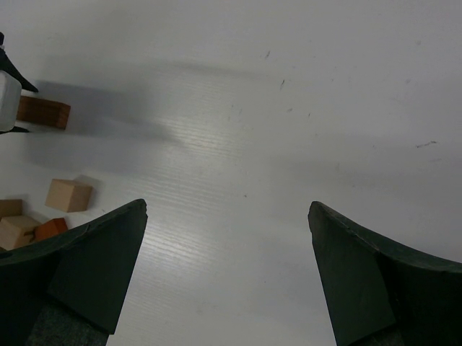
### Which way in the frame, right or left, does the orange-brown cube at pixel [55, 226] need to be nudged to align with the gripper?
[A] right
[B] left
A

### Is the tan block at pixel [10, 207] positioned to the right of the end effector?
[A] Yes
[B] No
B

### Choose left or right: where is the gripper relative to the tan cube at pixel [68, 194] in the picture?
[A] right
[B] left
A

